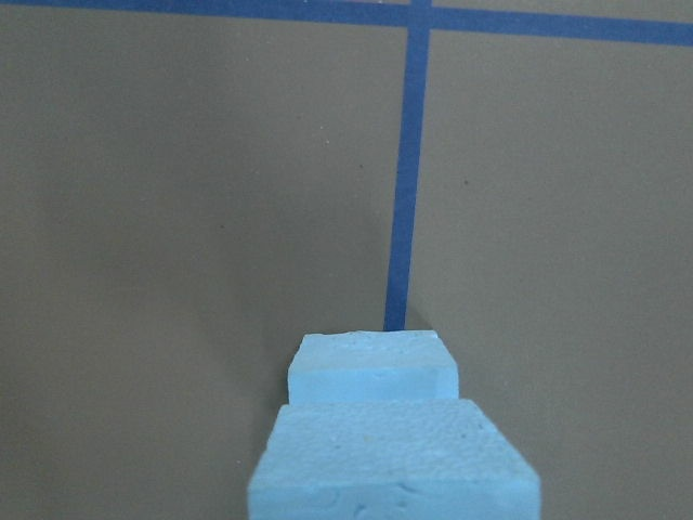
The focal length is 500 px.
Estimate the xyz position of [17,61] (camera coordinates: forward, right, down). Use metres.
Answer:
(0.227, -0.149, -0.091)

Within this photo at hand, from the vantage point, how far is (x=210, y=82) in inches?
8.92

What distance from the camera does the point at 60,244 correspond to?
23.4 cm

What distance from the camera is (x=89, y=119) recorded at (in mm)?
229

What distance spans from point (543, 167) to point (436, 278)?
69mm

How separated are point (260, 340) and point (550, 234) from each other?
0.14 m

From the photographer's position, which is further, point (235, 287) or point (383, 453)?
point (235, 287)

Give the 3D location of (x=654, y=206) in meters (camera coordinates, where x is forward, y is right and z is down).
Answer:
(0.228, 0.140, -0.025)

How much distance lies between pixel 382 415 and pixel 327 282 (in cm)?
10.5

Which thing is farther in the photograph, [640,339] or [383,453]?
[640,339]

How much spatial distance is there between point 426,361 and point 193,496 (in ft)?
0.47

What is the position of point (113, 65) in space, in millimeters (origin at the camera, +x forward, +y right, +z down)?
(227, -105, -89)

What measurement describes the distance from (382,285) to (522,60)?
0.12 meters

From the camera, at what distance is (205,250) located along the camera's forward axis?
0.764ft

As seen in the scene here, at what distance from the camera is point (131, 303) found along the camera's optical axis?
0.772 feet

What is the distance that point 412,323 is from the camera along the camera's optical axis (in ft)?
0.77

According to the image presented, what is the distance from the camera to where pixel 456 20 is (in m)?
0.22

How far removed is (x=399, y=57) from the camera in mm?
224

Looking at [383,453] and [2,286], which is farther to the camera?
[2,286]

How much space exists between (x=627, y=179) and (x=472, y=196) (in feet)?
0.23

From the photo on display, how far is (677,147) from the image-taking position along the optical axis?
0.23 m
